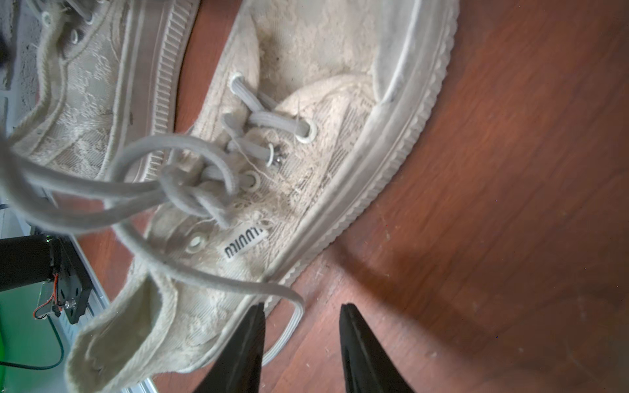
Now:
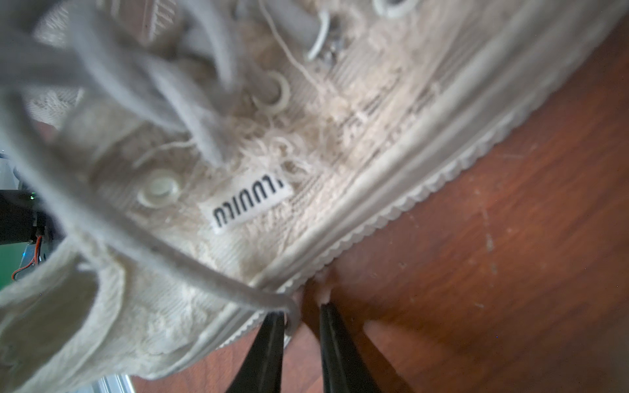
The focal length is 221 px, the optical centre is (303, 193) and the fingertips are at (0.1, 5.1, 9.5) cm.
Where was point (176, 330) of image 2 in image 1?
[208, 326]
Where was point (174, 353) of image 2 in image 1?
[207, 343]
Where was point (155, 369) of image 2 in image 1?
[194, 358]
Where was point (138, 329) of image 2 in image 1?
[184, 329]
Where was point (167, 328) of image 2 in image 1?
[202, 326]
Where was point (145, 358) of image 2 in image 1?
[188, 349]
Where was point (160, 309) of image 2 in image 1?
[196, 314]
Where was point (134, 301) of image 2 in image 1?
[181, 310]
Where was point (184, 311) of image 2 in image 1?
[212, 312]
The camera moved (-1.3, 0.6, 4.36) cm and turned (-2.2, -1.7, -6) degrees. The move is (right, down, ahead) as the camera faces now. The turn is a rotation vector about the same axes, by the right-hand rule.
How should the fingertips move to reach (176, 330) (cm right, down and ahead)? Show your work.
Match in image 1: (208, 326)
Lens distortion: small, but non-square pixels can throw off triangulation
Estimated depth ≈ 8.2 cm
Right of the camera ≈ -4.7 cm
Down from the camera ≈ 4.8 cm
From the fingertips = (right, down, depth) − fingertips = (-4.7, 4.8, 8.2) − (0.1, 5.1, 9.5) = (-4.8, -0.3, -1.3) cm
Is that point where the fingertips would close? maybe
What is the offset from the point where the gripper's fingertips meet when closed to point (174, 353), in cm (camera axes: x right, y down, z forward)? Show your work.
Match in image 1: (207, 343)
Lens distortion: small, but non-square pixels can throw off triangulation
Estimated depth ≈ 8.4 cm
Right of the camera ≈ -4.9 cm
Down from the camera ≈ 5.7 cm
From the fingertips = (right, down, depth) − fingertips = (-4.9, 5.7, 8.4) − (0.1, 5.1, 9.5) = (-5.0, 0.6, -1.1) cm
Is that point where the fingertips would close? maybe
